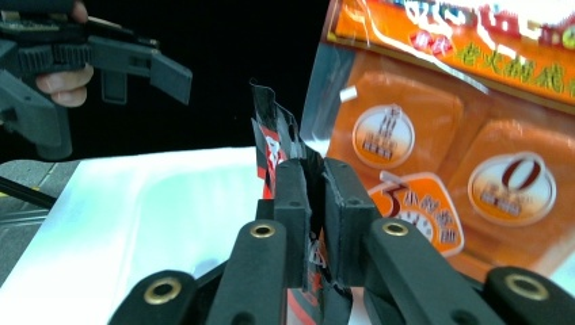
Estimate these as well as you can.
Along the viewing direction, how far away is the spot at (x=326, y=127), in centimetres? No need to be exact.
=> 19 cm
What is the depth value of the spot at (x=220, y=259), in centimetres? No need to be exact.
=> 25 cm
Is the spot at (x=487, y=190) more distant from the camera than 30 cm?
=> No
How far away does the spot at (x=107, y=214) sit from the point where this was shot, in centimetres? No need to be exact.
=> 29 cm
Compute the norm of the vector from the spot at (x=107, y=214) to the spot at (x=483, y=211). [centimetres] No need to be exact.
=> 31 cm
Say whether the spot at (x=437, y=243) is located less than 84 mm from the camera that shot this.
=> No
